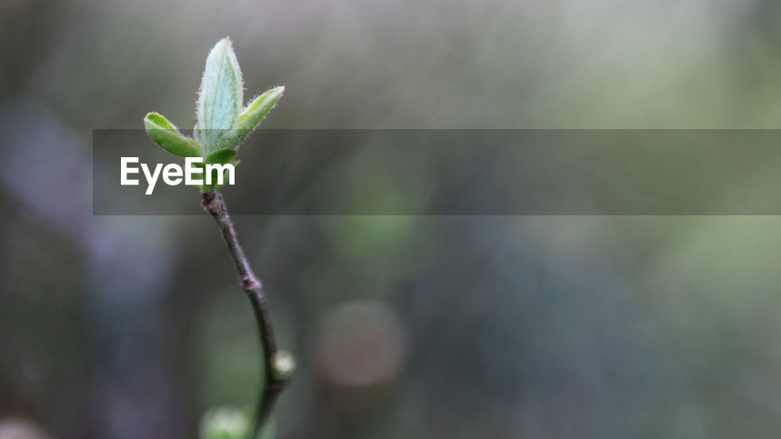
**Question:** In the real world, how long is the small green bud at <218, 97>?
**Answer:** About 0.6 in.

**Question:** What would you say the width of the small green bud at <218, 97> is?
**Answer:** About 0.2 in.

